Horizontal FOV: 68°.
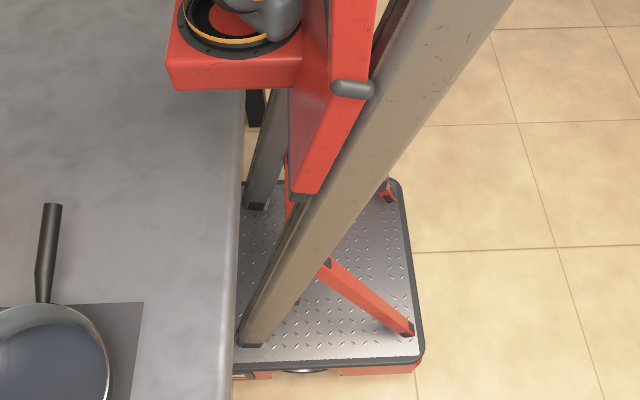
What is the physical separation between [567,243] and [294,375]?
94.3 centimetres

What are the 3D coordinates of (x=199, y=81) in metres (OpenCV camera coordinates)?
(-0.143, -0.141, 0.567)

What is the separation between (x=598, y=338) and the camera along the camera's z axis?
1.363 meters

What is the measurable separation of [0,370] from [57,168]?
291 millimetres

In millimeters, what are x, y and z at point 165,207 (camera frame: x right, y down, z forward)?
(-221, 11, 682)

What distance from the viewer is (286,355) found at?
115.2cm

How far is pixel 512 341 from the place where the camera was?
1358 millimetres

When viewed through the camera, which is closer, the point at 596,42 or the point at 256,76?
the point at 256,76

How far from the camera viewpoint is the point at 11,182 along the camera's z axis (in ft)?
2.304

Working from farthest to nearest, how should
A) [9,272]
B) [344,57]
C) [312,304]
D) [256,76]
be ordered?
[312,304] > [9,272] > [256,76] > [344,57]

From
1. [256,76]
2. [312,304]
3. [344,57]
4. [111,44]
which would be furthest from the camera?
[312,304]

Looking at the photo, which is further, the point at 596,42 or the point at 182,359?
the point at 596,42

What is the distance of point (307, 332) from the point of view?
1180mm

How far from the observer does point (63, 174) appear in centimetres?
70.9

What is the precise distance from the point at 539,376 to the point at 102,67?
4.281 ft

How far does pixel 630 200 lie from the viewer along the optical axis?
159.2 cm

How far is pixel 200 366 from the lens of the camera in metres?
0.573

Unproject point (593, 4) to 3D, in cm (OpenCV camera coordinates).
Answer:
(119.6, -85.5, 208.7)

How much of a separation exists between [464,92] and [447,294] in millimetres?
821

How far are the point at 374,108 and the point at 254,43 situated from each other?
206mm

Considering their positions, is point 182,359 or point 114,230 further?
point 114,230

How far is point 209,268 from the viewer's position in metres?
0.636

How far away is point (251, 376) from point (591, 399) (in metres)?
0.910
